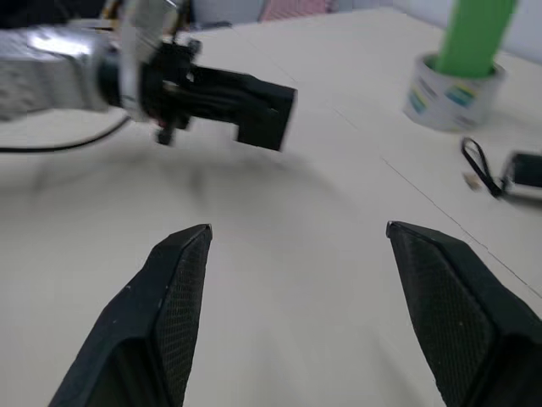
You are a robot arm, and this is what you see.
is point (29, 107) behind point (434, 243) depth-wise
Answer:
yes
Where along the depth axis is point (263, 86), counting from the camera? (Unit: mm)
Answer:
Maybe 248mm.
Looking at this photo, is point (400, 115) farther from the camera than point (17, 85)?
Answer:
yes
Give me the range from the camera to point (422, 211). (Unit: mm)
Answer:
273mm, roughly.
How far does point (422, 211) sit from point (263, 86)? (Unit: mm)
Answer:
~162mm
